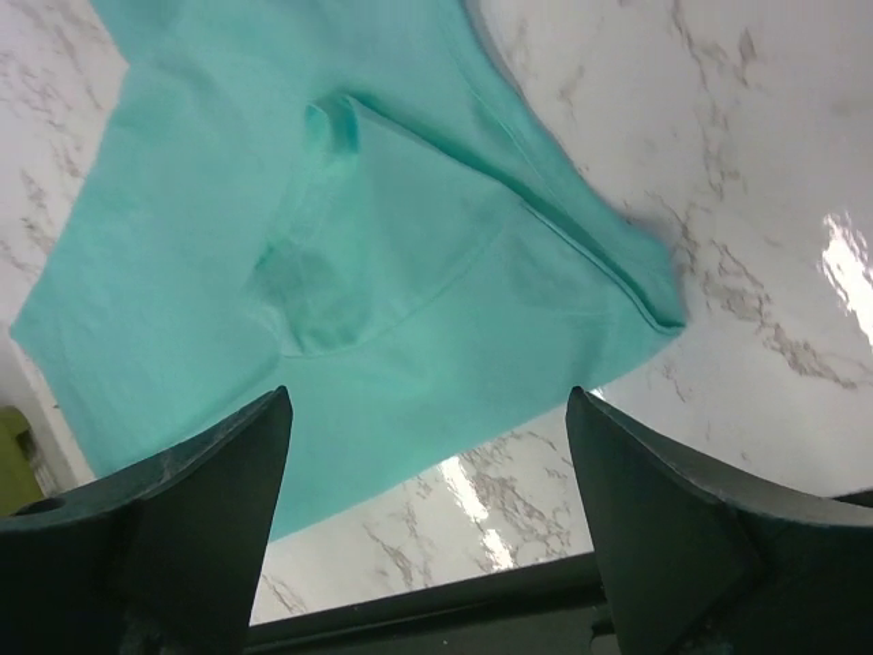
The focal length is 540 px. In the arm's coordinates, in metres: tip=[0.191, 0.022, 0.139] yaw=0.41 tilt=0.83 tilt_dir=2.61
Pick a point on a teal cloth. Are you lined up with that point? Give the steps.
Teal cloth: at (325, 208)
Spot straight below the gripper: (573, 321)
Offset right in the image ≈ -0.154 m
Offset up in the image ≈ 0.053 m
Image right, in the arm's axes = (cos(yaw), sin(yaw)) = (cos(0.41), sin(0.41)) = (0.917, 0.399)
Image up, in the arm's axes = (-sin(yaw), cos(yaw)) = (-0.399, 0.917)
Move = offset right × image right + offset up × image up = -0.154 × (0.917, 0.399) + 0.053 × (-0.399, 0.917) = (-0.162, -0.013) m
Target = tip + move = (0.191, 0.022) + (-0.162, -0.013) = (0.029, 0.009) m
Distance to move = √((-0.162)² + (-0.013)²) = 0.163 m
Lined up (within 0.02 m)? 0.163 ≥ 0.02, so no
